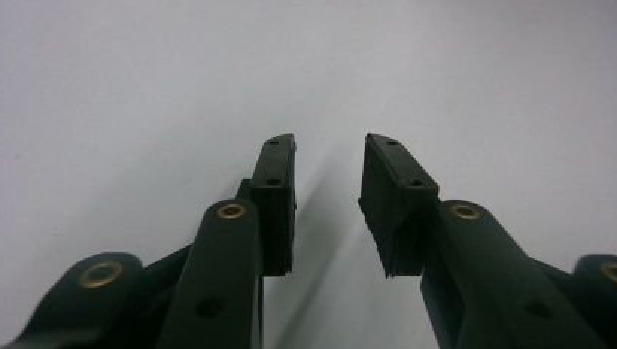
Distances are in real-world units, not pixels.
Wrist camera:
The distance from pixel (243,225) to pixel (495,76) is 16 cm.
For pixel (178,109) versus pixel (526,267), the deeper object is pixel (178,109).
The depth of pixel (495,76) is 17 cm.
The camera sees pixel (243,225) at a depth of 7 cm.
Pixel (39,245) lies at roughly 11 cm from the camera.
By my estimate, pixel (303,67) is 15 cm from the camera.
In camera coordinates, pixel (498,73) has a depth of 17 cm.
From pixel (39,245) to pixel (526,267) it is 14 cm.
